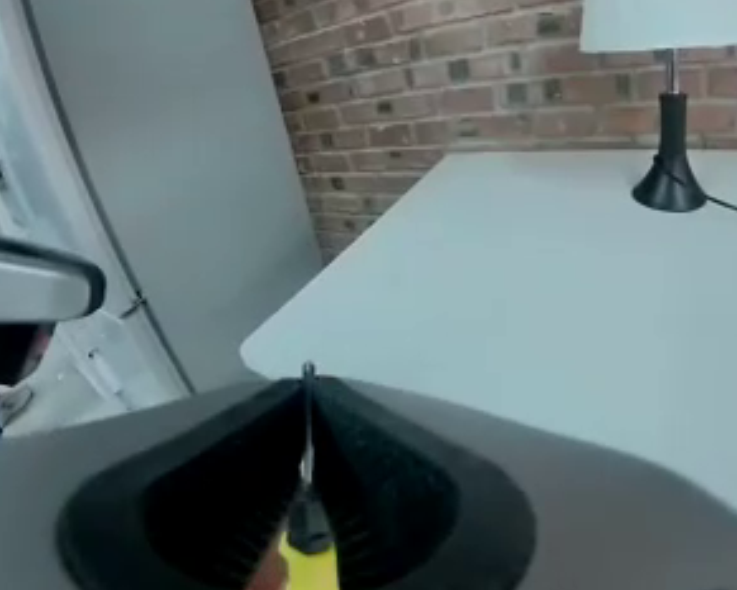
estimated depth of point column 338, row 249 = 1112 mm
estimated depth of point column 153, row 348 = 664 mm
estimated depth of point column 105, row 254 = 544 mm
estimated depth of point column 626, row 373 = 282 mm
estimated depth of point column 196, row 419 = 84 mm
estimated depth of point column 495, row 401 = 296 mm
